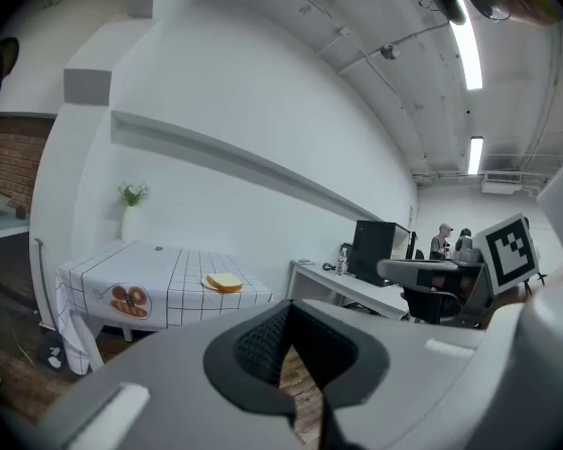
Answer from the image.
[request] Let me know the depth of pixel 392,179.
(1) 1271 millimeters
(2) 2143 millimeters
[reply] (2) 2143 millimeters
[request] Let me know the depth of the bread near 225,283.
(1) 955 millimeters
(2) 534 millimeters
(3) 3053 millimeters
(4) 1707 millimeters
[reply] (2) 534 millimeters
[request] Let me know the depth of pixel 423,178.
(1) 2865 millimeters
(2) 4835 millimeters
[reply] (1) 2865 millimeters
